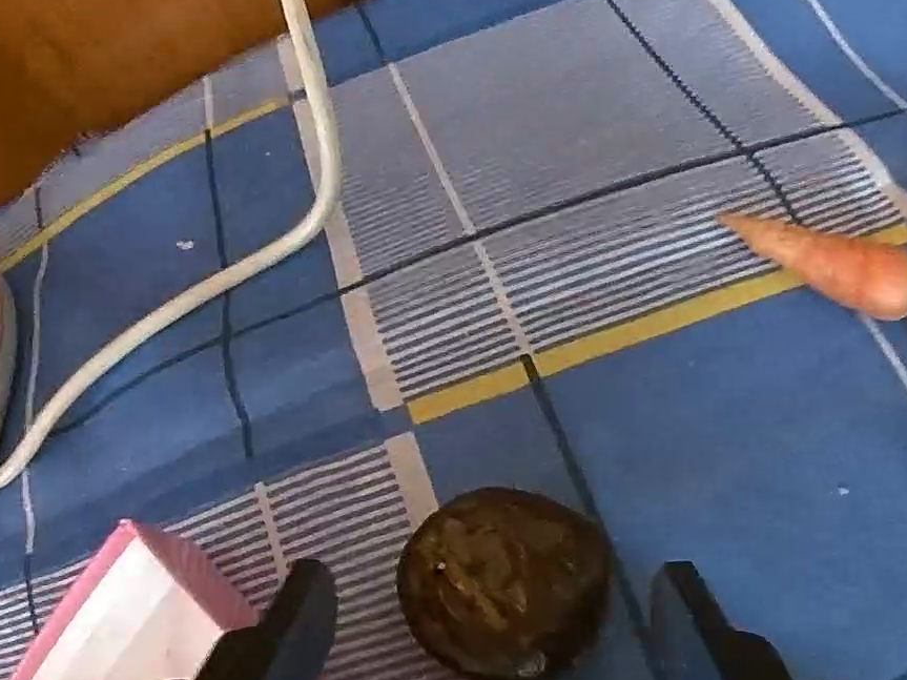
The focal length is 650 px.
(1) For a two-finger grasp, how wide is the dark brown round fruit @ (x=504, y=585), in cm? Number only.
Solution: 4.3
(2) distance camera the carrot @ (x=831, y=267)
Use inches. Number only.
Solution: 6.0
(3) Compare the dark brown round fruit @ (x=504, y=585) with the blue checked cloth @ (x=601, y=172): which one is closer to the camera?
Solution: dark brown round fruit
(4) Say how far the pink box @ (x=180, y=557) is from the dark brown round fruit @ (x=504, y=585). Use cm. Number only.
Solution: 7.6
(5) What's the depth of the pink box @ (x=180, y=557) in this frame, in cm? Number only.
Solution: 13.5
